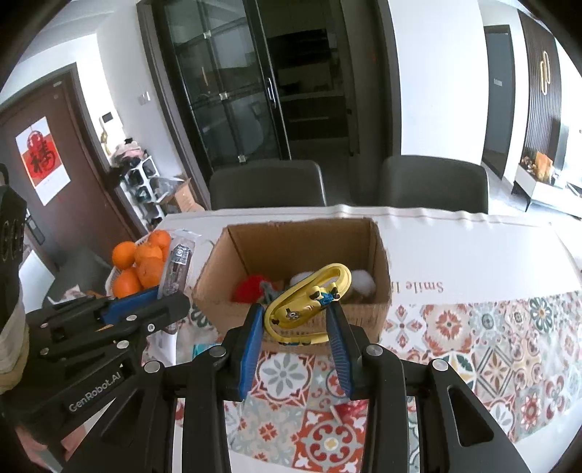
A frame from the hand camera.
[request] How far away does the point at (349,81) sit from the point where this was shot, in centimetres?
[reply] 109.8 centimetres.
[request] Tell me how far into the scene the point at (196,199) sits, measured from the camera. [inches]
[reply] Depth: 68.8 inches.
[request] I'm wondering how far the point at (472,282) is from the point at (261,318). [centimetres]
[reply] Approximately 44.4 centimetres.
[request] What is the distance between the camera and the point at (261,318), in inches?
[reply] 4.3 inches or so.
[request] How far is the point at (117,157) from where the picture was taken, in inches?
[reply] Maybe 50.3 inches.
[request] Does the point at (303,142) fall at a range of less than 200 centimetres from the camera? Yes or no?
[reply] no
